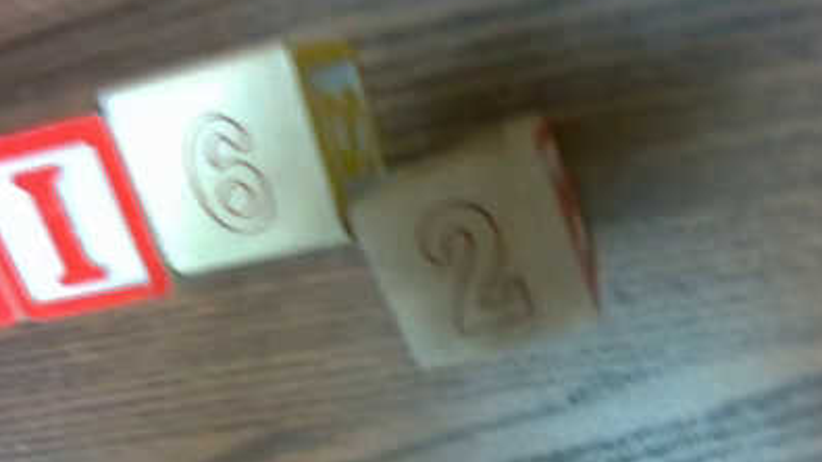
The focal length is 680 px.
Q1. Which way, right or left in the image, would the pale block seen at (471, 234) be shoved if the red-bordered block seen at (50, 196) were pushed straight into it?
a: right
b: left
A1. a: right

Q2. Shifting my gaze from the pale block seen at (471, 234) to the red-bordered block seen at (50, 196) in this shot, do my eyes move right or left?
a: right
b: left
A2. b: left

